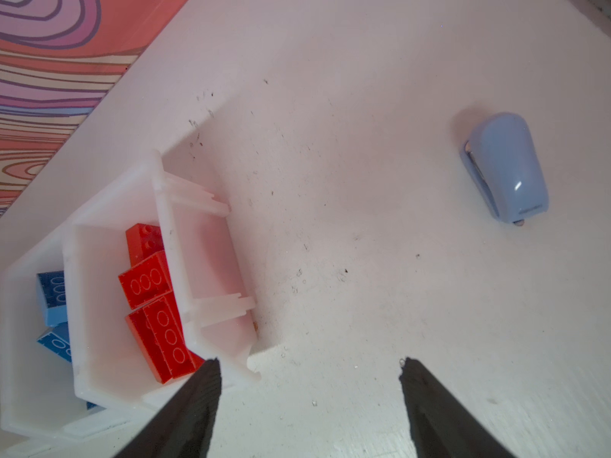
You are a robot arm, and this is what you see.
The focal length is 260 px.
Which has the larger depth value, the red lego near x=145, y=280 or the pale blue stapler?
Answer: The red lego.
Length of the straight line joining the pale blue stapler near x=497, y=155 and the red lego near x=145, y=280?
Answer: Best guess: 271 millimetres.
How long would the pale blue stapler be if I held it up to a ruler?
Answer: Approximately 58 millimetres.
